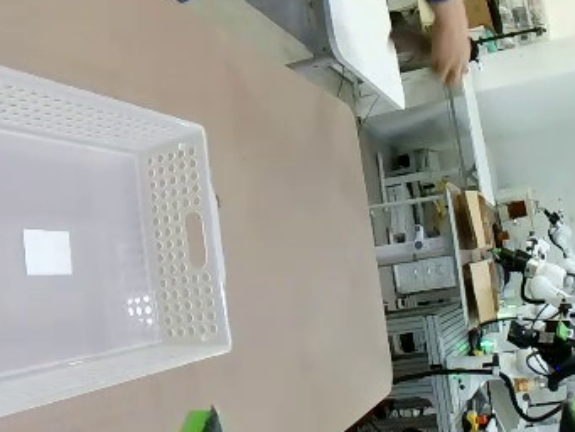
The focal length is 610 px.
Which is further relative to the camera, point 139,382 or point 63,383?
point 139,382

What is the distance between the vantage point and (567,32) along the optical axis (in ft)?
13.229

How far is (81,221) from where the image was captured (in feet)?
1.663

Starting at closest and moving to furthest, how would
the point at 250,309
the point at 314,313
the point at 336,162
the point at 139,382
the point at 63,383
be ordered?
the point at 63,383
the point at 139,382
the point at 250,309
the point at 314,313
the point at 336,162

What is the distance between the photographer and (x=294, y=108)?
3.078 feet

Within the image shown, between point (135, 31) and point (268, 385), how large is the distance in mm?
438

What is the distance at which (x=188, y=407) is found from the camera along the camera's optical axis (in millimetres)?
584

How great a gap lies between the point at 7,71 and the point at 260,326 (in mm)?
467

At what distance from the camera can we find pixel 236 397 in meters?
0.662

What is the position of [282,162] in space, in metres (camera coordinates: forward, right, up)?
(0.875, -0.008, 0.076)

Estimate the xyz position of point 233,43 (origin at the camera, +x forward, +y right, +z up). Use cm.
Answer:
(79.8, -7.6, 23.0)

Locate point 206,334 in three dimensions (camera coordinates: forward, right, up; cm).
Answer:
(55.9, -7.7, -10.9)

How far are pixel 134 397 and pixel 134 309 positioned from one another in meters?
0.079

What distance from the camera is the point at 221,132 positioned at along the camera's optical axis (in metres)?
0.736

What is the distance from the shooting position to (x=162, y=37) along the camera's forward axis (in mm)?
651

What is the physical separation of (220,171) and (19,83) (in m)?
0.362

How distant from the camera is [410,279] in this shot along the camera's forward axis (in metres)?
3.894

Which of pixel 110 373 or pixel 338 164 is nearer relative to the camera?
pixel 110 373

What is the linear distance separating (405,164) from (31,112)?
390.1 cm

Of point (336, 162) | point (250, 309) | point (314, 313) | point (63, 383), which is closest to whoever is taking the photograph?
point (63, 383)

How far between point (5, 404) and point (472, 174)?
3.699 metres

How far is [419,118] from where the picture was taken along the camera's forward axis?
4.005m
